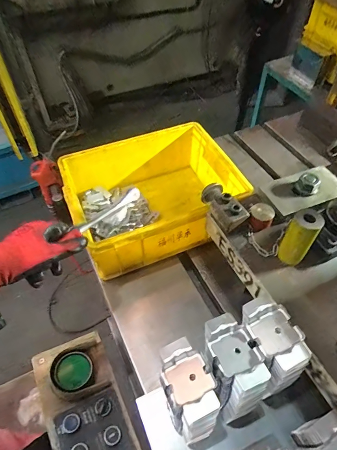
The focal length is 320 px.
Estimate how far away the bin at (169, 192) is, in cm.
68.7
